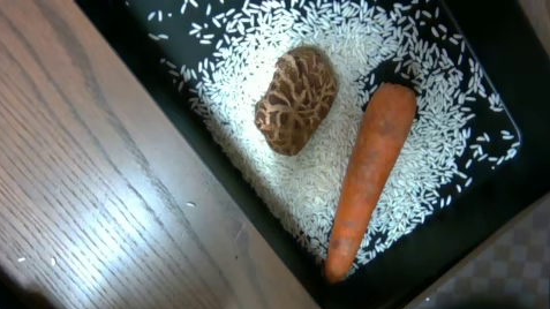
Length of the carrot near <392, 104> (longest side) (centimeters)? 13.0 cm
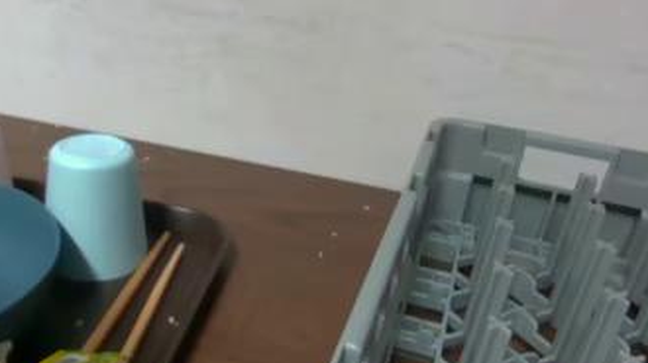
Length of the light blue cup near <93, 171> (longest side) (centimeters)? 9.8 cm
